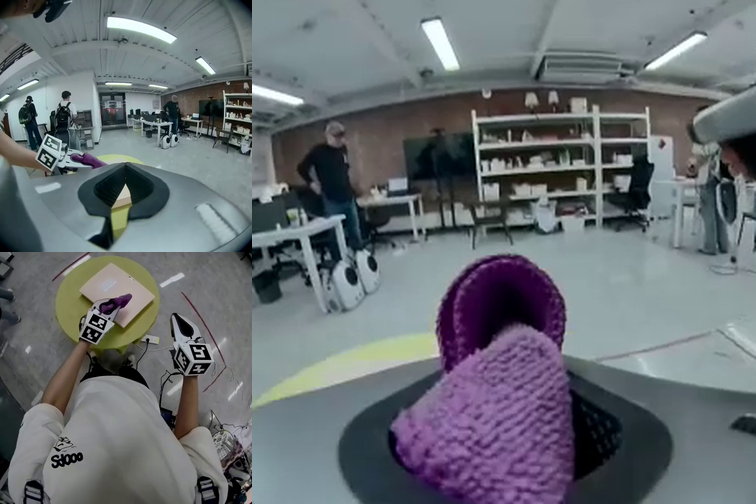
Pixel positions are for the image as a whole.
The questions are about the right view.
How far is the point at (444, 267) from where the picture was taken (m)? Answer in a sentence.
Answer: The distance between the lens and the point at (444, 267) is 2.649 meters.
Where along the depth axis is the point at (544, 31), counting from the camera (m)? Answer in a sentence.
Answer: The point at (544, 31) is at a depth of 2.175 meters.
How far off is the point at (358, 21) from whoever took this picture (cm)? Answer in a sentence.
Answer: The camera is separated from the point at (358, 21) by 149.9 centimeters.
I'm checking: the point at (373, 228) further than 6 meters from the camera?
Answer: No
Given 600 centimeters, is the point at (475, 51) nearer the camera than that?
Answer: Yes
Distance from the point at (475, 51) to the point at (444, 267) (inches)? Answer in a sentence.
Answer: The real-world distance between the point at (444, 267) and the point at (475, 51) is approximately 114.4 inches.
